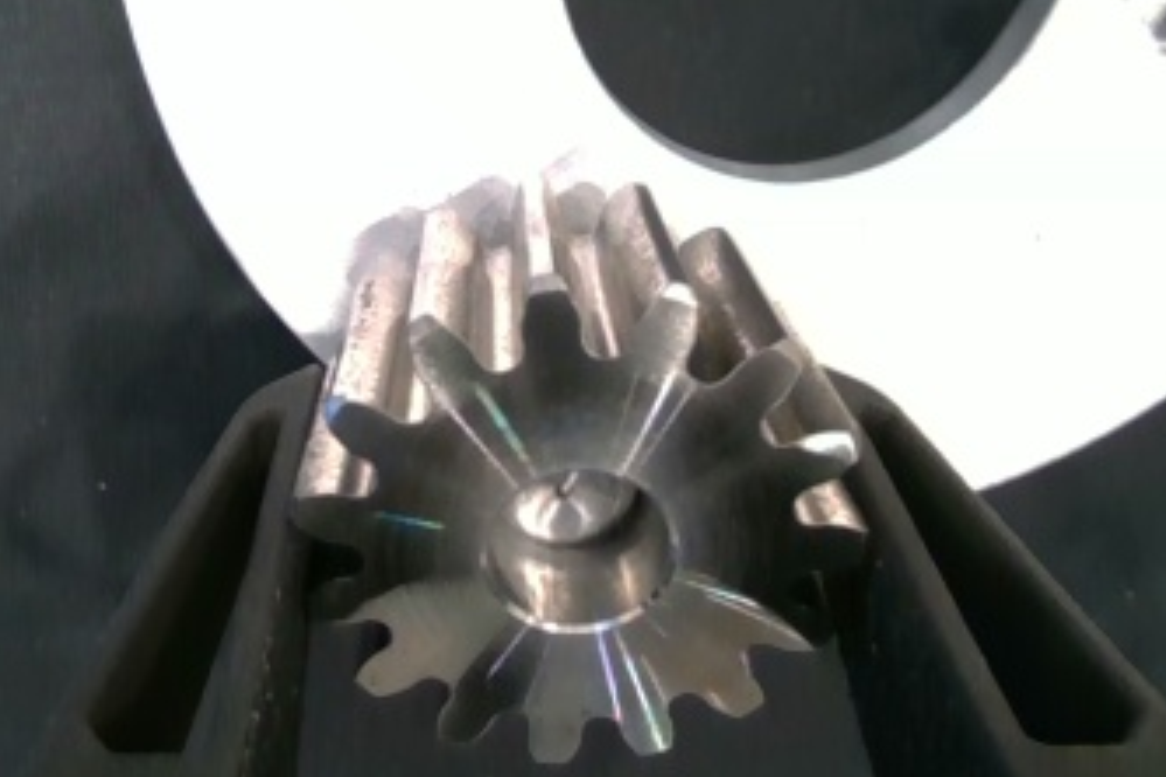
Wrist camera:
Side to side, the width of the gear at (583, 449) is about 5 cm.
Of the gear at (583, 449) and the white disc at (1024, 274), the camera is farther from the white disc.
